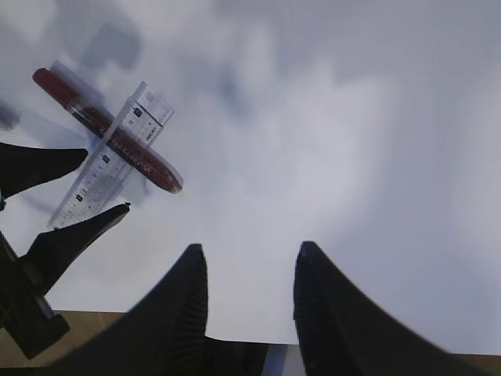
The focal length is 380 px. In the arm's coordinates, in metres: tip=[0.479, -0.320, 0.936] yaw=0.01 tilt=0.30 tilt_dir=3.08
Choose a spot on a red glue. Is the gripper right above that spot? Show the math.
Red glue: pixel (149, 168)
Where the gripper would land: (310, 131)
Offset right in the image ≈ -0.110 m
Offset up in the image ≈ -0.034 m
Image right, in the arm's axes = (cos(yaw), sin(yaw)) = (cos(0.01), sin(0.01)) = (1.000, 0.010)
Image up, in the arm's axes = (-sin(yaw), cos(yaw)) = (-0.010, 1.000)
Move = offset right × image right + offset up × image up = -0.110 × (1.000, 0.010) + (-0.034) × (-0.010, 1.000) = (-0.110, -0.035) m
Goal = tip + move = (0.479, -0.320) + (-0.110, -0.035) = (0.369, -0.355) m
Distance to move = √((-0.110)² + (-0.035)²) = 0.115 m
Lined up (within 0.02 m)? 0.115 ≥ 0.02, so no
